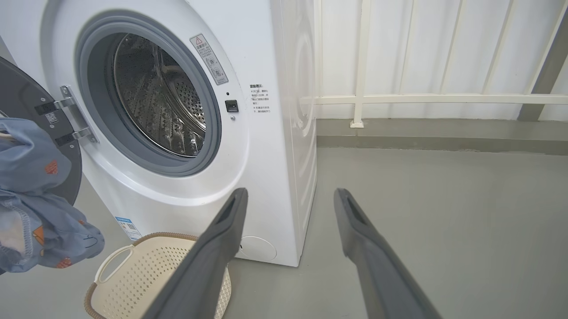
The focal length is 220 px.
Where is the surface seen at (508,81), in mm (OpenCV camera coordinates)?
(980, -331, 899)

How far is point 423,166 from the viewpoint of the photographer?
920 mm

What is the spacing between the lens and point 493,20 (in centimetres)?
81.9

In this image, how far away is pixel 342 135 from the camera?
1103 millimetres

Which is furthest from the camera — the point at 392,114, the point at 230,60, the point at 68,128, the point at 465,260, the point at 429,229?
the point at 392,114

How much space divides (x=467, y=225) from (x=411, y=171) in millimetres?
306

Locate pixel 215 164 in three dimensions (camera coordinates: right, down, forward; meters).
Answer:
(-0.140, 0.013, 0.455)

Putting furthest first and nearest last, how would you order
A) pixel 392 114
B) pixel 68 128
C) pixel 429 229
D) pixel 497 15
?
pixel 392 114
pixel 497 15
pixel 429 229
pixel 68 128

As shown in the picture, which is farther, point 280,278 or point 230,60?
point 280,278

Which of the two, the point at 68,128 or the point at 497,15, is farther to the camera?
the point at 497,15

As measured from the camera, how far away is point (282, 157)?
38.4cm

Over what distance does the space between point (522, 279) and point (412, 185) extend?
397mm

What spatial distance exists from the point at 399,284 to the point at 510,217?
892mm

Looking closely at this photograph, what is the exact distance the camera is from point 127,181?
21.11 inches

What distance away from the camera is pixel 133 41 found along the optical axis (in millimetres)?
491

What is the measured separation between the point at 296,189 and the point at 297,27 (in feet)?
1.049

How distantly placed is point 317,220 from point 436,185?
48.1 centimetres

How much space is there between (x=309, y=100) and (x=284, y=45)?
0.249 metres

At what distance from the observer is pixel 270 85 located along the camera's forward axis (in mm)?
325

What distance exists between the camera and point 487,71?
908 mm

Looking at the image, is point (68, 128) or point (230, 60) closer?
point (230, 60)

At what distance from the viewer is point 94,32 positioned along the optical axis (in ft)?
1.175

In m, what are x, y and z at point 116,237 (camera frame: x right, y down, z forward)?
(-0.574, 0.275, 0.737)
